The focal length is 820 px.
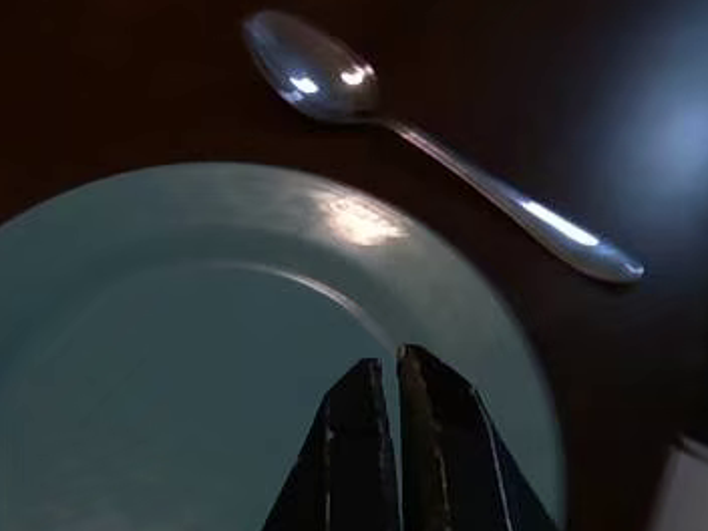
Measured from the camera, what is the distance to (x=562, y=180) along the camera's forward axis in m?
0.340

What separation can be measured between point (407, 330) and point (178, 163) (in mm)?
115

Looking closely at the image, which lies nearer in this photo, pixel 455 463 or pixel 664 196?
pixel 455 463

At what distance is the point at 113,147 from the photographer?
12.52 inches

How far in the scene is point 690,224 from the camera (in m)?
0.335

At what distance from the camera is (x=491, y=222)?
0.320 meters

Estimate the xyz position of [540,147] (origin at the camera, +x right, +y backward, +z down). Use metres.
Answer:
(0.079, -0.349, -0.050)

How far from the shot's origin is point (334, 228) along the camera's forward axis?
29.6cm

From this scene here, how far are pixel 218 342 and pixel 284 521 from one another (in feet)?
0.632

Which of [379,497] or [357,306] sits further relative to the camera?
[357,306]

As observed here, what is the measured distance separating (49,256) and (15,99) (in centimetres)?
9.4

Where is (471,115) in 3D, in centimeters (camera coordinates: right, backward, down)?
(5.1, -35.5, -6.5)

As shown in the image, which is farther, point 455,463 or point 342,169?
point 342,169

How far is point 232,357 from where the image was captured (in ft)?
0.874

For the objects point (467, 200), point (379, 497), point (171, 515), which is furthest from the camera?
point (467, 200)

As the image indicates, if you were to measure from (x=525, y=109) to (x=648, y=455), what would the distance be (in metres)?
0.162

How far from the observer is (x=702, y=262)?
0.324 meters

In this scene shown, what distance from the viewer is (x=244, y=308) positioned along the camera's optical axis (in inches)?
10.92

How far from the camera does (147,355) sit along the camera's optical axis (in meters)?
0.264

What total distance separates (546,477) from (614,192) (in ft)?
0.465

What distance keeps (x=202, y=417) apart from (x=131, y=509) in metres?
0.035

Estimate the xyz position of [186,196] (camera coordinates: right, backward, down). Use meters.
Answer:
(-0.062, -0.295, -0.026)

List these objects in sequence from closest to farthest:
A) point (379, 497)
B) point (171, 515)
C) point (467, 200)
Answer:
point (379, 497) < point (171, 515) < point (467, 200)
